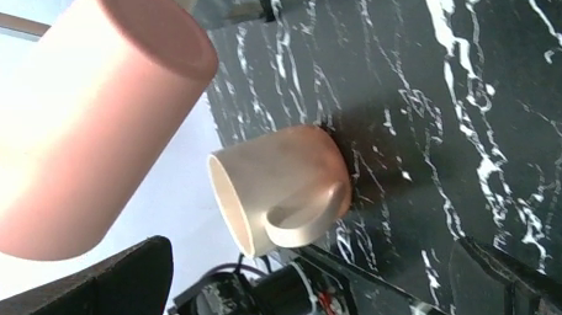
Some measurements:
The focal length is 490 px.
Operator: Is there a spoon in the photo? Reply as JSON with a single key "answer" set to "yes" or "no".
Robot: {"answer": "no"}
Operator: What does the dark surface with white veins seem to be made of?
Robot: Black marble or a marble-look material
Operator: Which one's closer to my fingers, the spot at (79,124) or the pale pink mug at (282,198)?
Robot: The spot at (79,124)
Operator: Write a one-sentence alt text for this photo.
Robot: A cream mug lies near a pale pink cup above a black surface with white veins, with dark gripper parts at the edge of the view.
